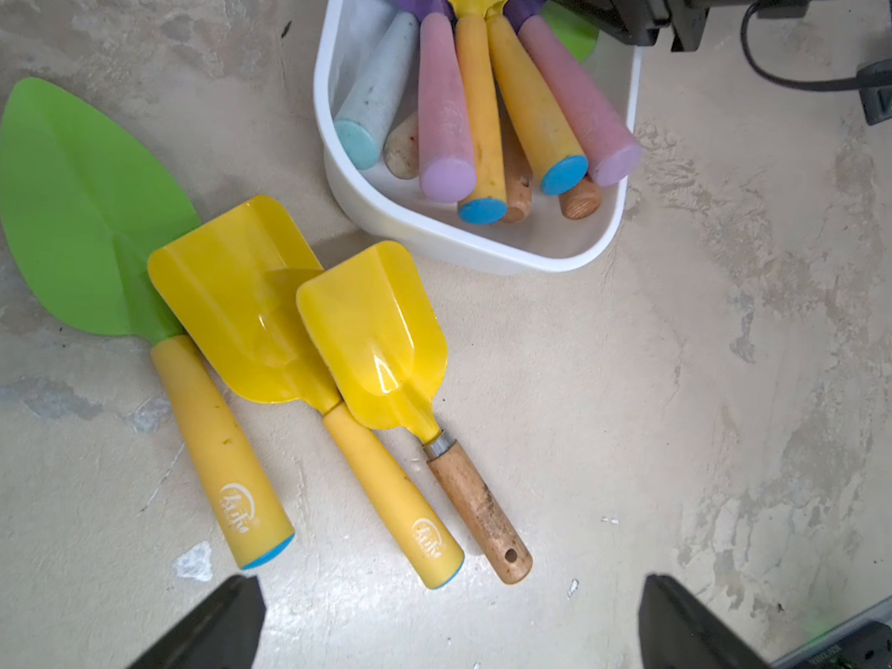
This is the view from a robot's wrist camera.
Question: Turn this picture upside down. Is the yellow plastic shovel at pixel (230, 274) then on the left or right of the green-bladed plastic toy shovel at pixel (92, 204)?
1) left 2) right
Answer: 1) left

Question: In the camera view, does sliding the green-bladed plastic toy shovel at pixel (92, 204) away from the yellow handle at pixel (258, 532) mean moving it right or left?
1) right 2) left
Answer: 2) left

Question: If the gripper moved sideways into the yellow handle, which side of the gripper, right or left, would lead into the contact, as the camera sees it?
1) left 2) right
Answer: 1) left

